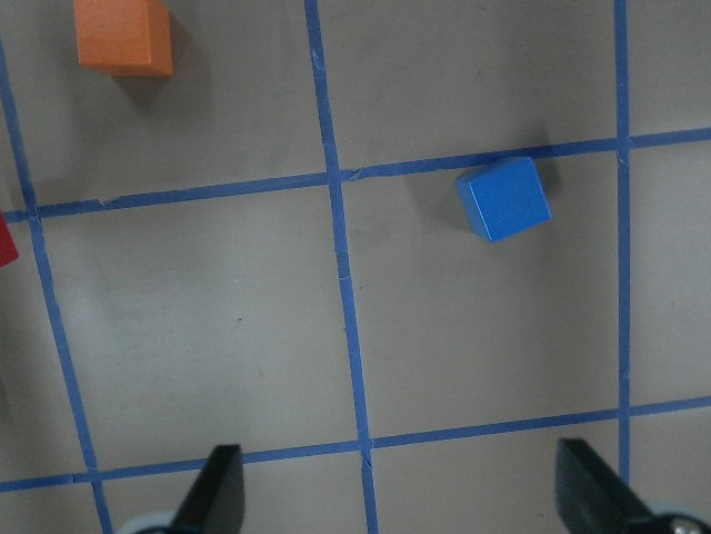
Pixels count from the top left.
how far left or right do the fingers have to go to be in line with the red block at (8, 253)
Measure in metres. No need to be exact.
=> Left by 0.26 m
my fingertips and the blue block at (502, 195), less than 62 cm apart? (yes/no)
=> Yes
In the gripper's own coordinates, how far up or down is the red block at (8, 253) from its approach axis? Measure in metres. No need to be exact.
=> Up by 0.04 m
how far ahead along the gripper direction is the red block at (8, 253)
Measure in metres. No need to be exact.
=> ~0.21 m
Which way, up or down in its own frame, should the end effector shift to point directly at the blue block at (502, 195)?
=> Up
